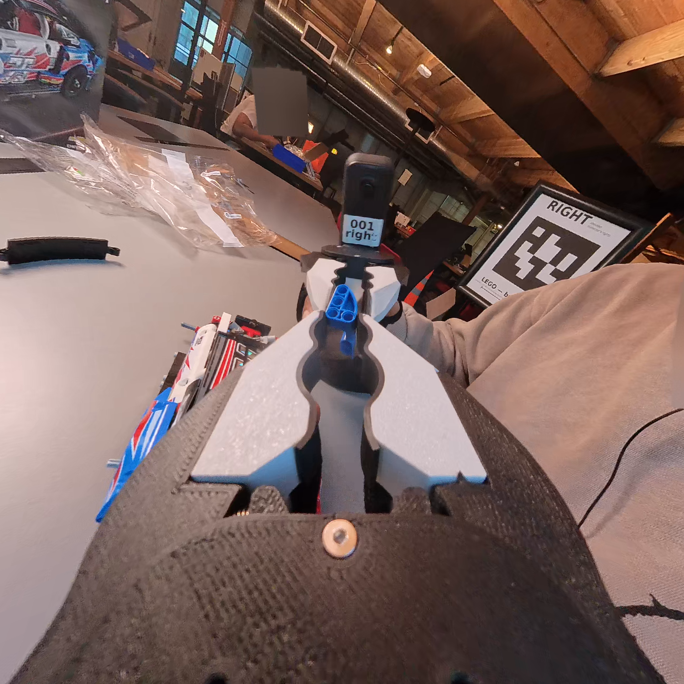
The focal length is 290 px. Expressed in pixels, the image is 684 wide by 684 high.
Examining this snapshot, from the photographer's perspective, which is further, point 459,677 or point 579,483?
point 579,483

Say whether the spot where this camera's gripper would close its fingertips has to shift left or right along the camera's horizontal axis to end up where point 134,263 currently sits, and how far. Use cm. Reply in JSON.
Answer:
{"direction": "left", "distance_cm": 25.7}

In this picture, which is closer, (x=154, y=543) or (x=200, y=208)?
(x=154, y=543)

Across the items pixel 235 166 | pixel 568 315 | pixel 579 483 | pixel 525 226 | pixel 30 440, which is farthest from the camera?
pixel 235 166

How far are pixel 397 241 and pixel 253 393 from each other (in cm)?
506.1

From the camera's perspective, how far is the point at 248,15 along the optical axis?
4739 mm

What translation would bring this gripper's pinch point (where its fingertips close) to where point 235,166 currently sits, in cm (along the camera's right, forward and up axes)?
(-41.5, 96.8, 66.9)

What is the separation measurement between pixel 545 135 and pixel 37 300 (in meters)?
5.109

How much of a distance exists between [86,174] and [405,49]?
6407mm

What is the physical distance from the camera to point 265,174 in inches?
55.90

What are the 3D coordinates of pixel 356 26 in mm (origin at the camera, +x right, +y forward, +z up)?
(244, 4731, 5195)

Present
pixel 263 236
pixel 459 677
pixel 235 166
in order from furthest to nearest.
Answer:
pixel 235 166 → pixel 263 236 → pixel 459 677

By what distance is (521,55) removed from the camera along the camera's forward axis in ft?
10.121

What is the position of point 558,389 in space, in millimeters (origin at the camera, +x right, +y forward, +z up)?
(197, 261, -43)

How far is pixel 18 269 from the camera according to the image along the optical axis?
0.259 metres

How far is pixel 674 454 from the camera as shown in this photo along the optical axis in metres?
0.179

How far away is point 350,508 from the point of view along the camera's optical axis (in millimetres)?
245

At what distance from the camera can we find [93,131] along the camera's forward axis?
0.426 m

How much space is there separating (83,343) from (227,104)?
4.480 meters

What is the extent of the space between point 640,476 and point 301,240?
0.772 metres

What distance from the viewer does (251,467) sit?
6.5 cm

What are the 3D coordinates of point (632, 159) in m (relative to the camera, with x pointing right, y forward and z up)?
(3.612, 3.568, 2.274)

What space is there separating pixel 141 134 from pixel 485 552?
3.359ft

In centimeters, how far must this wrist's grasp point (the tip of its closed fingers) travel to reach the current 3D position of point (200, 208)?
48.1

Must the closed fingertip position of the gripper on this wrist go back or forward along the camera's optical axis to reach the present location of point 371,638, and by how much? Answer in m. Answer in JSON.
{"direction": "back", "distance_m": 0.113}

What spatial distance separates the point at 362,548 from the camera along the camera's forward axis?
4.9 cm

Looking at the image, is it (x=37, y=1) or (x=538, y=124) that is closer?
(x=37, y=1)
